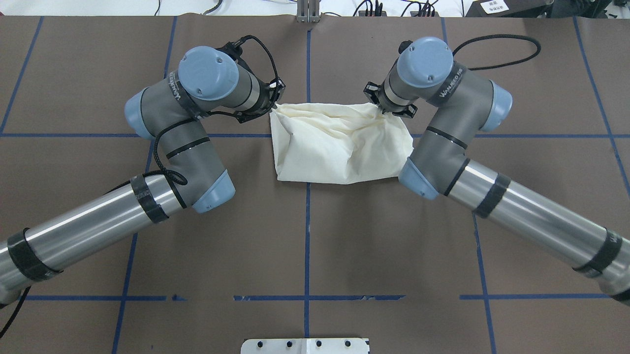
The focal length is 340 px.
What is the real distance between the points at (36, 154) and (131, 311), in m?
0.481
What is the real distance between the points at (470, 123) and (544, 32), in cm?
74.1
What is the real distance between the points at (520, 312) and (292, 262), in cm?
51.5
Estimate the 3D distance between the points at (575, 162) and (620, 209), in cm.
14.7
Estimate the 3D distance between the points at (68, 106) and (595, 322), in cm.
138.2
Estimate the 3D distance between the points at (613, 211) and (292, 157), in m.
0.786
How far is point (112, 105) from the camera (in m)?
0.928
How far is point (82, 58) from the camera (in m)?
0.974
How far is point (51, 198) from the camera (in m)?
0.829
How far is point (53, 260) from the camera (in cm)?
48.3
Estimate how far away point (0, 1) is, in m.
1.174
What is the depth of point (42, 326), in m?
0.731
